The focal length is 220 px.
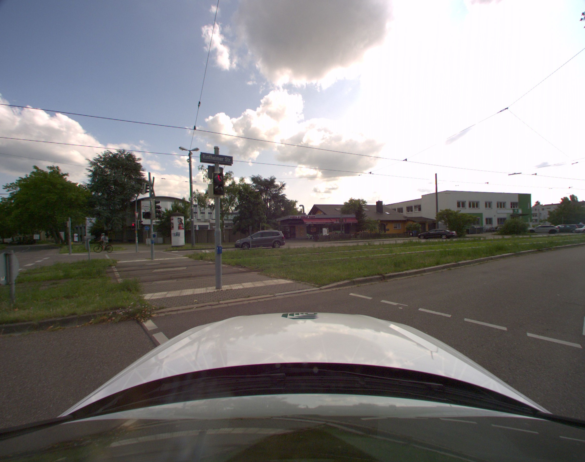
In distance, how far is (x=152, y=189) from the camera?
43.2ft

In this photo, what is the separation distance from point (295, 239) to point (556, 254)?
28.9 meters

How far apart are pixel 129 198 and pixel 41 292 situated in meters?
43.7

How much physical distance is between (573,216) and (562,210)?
2693mm

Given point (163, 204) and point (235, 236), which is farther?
point (163, 204)

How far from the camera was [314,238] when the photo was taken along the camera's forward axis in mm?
37084

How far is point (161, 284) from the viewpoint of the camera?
252 inches

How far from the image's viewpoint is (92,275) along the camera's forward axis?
8288 mm

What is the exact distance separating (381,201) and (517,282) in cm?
4509

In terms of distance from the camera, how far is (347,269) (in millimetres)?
6938

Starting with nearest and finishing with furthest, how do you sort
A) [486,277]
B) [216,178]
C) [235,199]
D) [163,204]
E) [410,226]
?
[216,178] < [486,277] < [235,199] < [410,226] < [163,204]

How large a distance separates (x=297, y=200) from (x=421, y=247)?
62778 mm

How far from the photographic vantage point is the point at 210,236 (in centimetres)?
3764

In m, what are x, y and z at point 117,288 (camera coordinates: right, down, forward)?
(-4.65, 1.51, 5.66)

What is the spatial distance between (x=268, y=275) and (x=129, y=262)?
33.0ft

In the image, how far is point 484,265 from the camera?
321 inches

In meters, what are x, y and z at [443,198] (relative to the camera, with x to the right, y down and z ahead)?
(32.00, -6.81, 47.78)

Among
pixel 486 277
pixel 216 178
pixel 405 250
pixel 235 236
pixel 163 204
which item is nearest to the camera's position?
pixel 216 178

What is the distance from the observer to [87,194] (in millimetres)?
36305

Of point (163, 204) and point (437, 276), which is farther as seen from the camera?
point (163, 204)

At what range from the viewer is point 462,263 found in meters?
8.25

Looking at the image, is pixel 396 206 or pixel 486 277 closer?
pixel 486 277

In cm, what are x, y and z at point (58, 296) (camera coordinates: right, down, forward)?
(-556, 153, 511)
